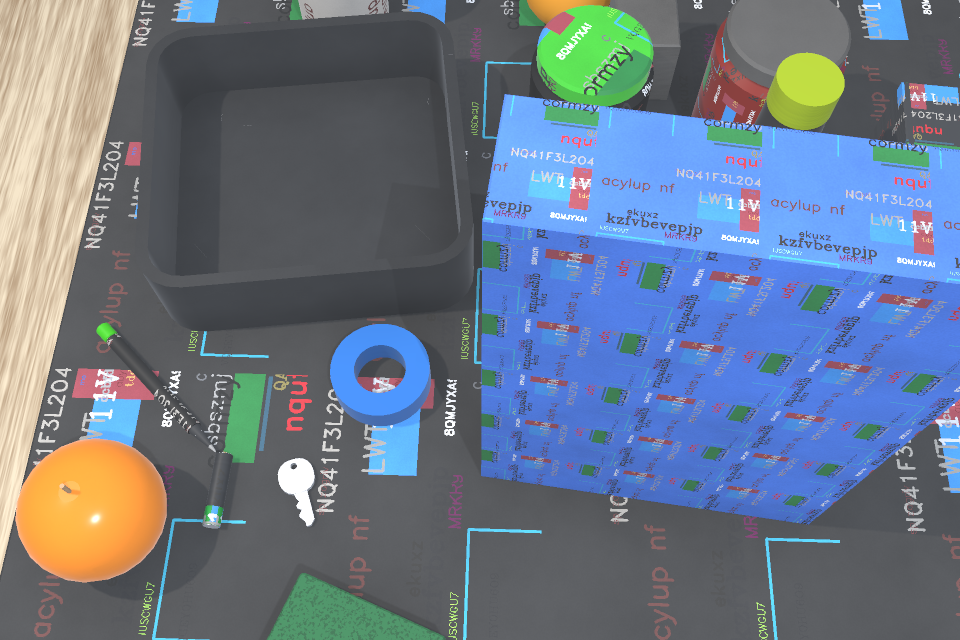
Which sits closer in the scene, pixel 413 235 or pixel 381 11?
pixel 413 235

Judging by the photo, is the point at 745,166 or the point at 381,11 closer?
the point at 745,166

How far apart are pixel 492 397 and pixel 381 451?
0.492 feet

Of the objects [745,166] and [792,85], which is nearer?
[745,166]

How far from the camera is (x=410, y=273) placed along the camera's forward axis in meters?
0.597

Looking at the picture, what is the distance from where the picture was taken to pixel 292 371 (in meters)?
0.628

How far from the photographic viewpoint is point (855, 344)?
0.371 m

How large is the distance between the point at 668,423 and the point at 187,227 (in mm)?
367

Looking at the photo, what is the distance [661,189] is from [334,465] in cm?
33.1

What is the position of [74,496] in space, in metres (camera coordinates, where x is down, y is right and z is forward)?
(0.093, -0.213, 0.518)

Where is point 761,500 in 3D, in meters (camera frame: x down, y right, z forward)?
(0.102, 0.159, 0.557)

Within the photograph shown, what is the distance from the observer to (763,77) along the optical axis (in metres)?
0.597

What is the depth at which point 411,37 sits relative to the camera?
68.9cm

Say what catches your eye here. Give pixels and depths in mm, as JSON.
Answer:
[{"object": "box", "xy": [712, 306], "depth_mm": 362}]

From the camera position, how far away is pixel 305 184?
2.249 feet

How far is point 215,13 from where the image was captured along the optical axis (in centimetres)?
75.7

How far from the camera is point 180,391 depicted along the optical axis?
62.2cm

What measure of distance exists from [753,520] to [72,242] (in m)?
1.216
